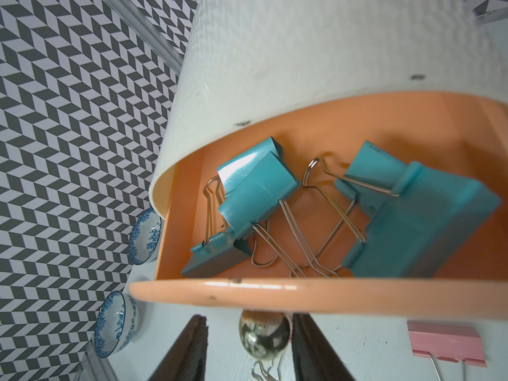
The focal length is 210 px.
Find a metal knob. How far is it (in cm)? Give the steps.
Position in the image: (264, 333)
Edge pixels: (239, 334), (289, 337)
Size in the image = sqrt((289 - 239)^2 + (337 - 334)^2) = 50 px
Real size: about 1.9 cm
Depth = focal length * real size / size in the image = 210 * 1.9 / 50 = 8.0 cm
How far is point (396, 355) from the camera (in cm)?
20.9
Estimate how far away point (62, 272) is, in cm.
52.0
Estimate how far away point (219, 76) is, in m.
0.092
